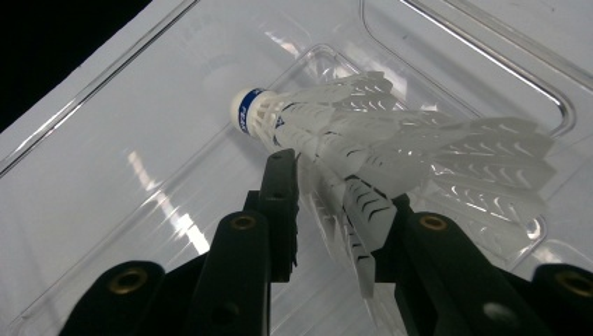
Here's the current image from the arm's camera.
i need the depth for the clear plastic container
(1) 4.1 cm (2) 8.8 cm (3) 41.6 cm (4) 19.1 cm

4

